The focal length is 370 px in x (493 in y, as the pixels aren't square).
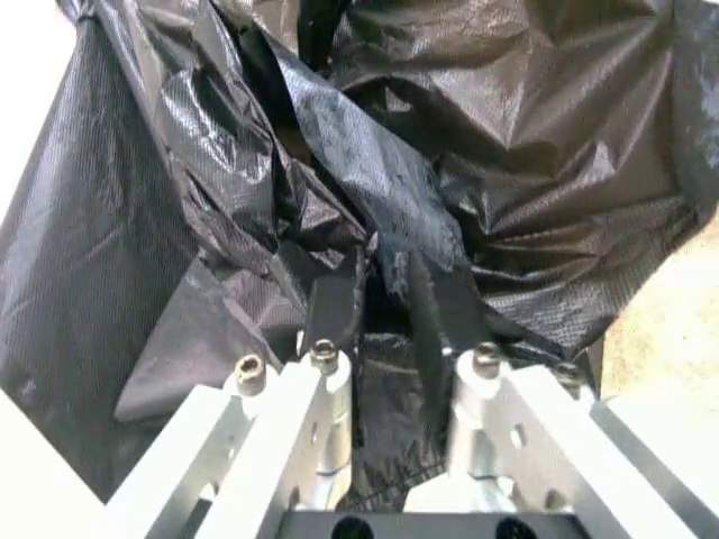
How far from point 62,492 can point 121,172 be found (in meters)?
0.14

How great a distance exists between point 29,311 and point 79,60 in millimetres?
114

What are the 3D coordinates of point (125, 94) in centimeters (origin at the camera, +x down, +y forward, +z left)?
(-8.3, 22.5, 14.5)

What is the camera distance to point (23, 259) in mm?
190

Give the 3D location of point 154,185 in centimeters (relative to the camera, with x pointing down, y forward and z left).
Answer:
(-4.1, 22.9, 12.9)

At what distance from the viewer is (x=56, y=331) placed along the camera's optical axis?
7.47 inches

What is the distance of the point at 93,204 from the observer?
0.21 m

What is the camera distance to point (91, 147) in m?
0.21

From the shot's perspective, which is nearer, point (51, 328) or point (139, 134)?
point (51, 328)

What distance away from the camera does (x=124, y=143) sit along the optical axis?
0.727ft

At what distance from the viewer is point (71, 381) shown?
19.2 centimetres

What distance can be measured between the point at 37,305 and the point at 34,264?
0.02 meters

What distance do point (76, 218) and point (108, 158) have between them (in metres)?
0.03

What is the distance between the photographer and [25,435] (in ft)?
0.64

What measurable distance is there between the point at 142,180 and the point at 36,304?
75 millimetres

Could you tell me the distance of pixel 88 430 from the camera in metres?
0.20

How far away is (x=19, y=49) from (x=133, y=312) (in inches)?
5.89

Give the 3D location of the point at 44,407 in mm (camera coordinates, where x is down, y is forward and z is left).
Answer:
(53, 187, 163)

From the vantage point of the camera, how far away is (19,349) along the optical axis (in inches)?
7.21
